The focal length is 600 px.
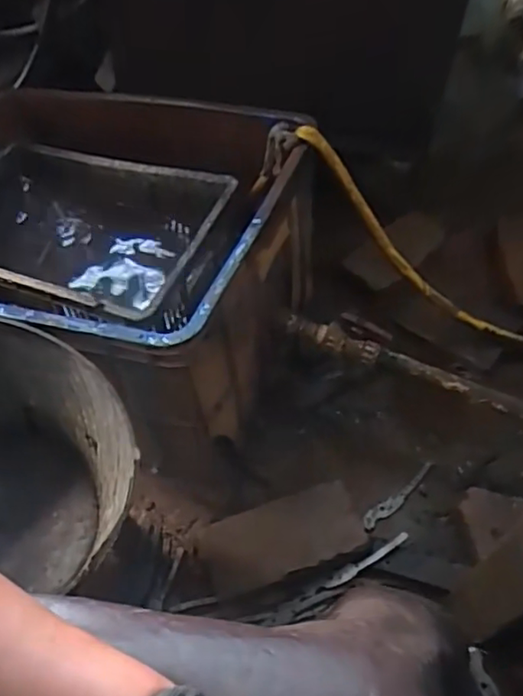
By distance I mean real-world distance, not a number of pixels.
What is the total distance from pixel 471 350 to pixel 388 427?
9.69 inches

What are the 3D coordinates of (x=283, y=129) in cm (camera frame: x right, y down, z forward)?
(3.2, -33.8, 98.9)

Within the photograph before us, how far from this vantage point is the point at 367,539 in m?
0.89

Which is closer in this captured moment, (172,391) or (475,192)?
(172,391)

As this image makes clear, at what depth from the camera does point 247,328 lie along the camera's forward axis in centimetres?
92.8

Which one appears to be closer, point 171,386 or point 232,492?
point 171,386

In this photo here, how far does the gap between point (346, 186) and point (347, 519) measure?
1.697ft

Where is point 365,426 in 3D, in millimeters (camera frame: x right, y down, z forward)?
(184, 145, 1077)

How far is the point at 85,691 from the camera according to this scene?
32.7 cm

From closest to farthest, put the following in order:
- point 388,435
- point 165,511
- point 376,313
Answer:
point 165,511 < point 388,435 < point 376,313

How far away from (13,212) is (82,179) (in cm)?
14.7

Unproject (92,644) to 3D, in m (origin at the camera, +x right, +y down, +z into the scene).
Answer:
(-0.104, 0.182, 0.347)

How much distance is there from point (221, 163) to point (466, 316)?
0.55 metres

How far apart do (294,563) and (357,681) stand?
0.48m

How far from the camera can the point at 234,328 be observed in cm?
90.7

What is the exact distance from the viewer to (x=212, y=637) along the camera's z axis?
39.6 centimetres

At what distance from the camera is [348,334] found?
948 millimetres

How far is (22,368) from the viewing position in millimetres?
777

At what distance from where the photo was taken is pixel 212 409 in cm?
84.5

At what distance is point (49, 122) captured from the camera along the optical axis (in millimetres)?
1349

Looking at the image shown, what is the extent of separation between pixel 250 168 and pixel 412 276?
0.36 metres

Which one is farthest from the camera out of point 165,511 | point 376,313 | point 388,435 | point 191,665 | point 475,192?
point 475,192

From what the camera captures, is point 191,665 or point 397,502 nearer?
point 191,665
